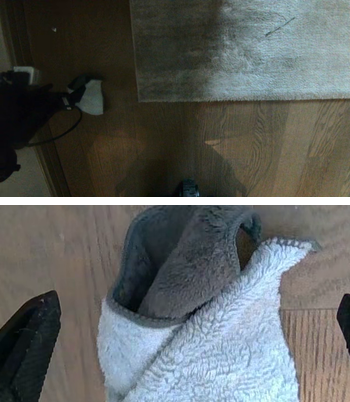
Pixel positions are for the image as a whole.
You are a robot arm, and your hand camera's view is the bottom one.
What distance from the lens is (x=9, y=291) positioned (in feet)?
0.780

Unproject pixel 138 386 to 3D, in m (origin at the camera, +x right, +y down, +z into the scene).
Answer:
(-0.019, 0.042, 0.191)

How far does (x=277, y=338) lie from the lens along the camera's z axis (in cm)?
21.2

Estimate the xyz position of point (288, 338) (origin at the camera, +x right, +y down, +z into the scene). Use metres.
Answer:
(0.069, 0.022, 0.233)

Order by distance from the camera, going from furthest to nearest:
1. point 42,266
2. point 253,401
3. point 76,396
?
point 76,396
point 42,266
point 253,401

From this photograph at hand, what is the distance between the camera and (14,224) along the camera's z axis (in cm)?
22.4

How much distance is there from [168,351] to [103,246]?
0.266ft

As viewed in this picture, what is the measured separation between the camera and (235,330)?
18.7 centimetres

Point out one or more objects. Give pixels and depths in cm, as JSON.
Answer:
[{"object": "cloth", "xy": [203, 378], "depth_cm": 18.9}]

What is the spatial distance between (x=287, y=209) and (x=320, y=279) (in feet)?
0.146

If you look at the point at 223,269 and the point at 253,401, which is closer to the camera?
the point at 223,269

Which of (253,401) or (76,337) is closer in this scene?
(253,401)

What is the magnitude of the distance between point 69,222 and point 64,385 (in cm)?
11.0

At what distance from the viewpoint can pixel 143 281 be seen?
0.601 feet

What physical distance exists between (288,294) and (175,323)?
84 mm

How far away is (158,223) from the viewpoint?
0.642 ft

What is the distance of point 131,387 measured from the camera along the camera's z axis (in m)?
0.199

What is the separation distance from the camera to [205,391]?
0.193 metres
